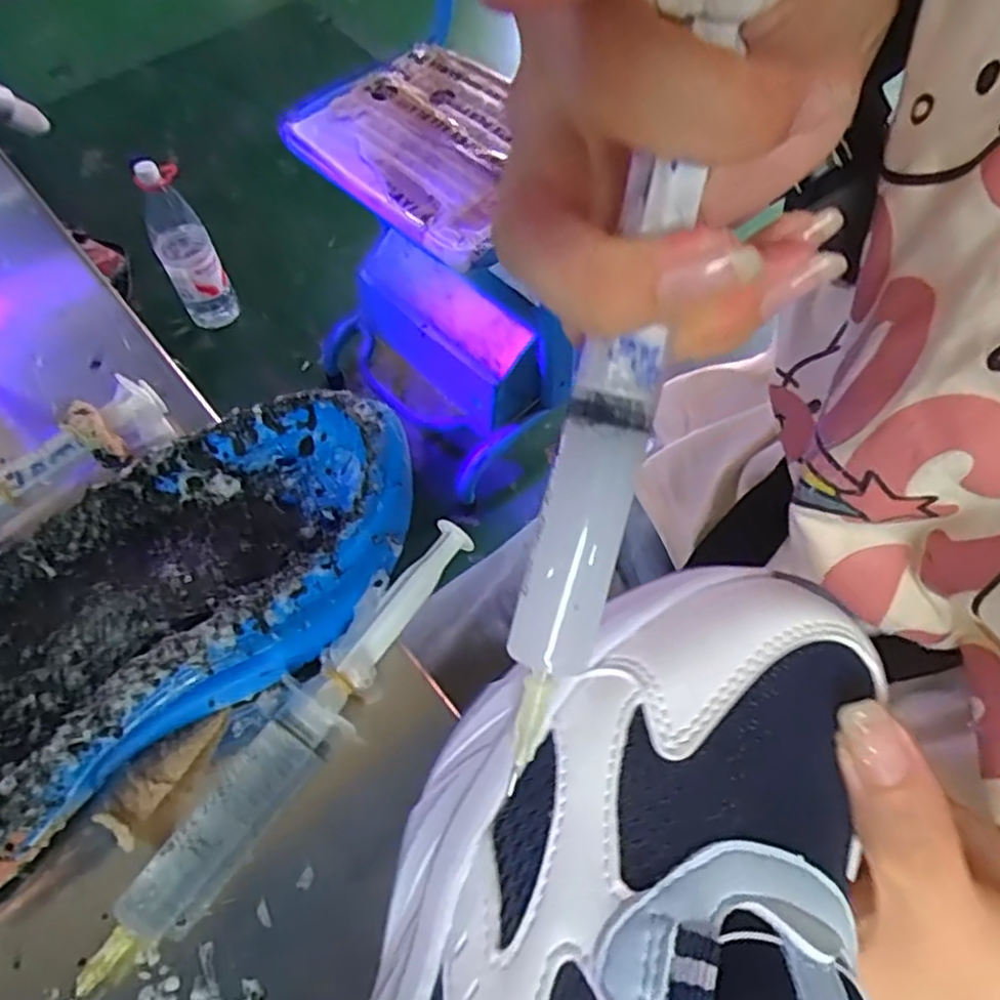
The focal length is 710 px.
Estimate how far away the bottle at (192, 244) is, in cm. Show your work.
Edges: (141, 158), (222, 329)
True size ≈ 33.8 cm
Size in pixels = sqrt((222 - 141)^2 + (329 - 158)^2) = 189 px
Distance = focal length * true size / size in pixels = 710 * 33.8 / 189 = 127.0 cm
